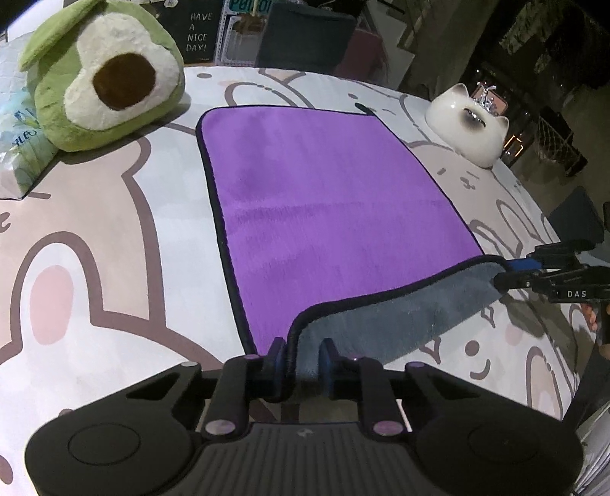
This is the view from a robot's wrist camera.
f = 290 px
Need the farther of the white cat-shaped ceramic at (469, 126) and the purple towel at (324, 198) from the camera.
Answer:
the white cat-shaped ceramic
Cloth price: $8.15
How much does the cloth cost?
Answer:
The cloth costs $8.15.
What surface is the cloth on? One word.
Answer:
Table
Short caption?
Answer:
Grippers folding a cloth
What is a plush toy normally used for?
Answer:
It is normally used for cuddling, play or decoration.
